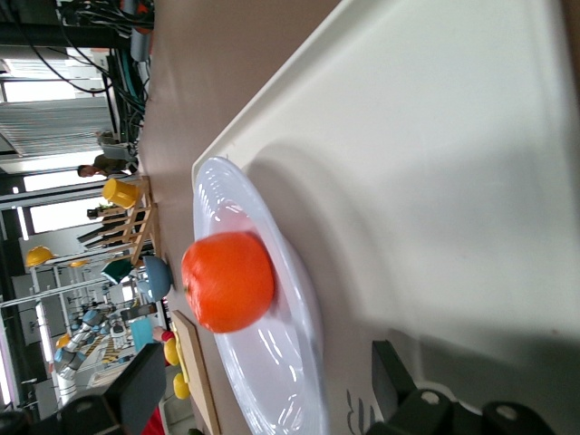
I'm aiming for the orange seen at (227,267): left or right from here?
left

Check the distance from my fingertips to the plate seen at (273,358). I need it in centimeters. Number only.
14.2

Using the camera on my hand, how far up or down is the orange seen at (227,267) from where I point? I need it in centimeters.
up: 1.7

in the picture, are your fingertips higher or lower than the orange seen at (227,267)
lower

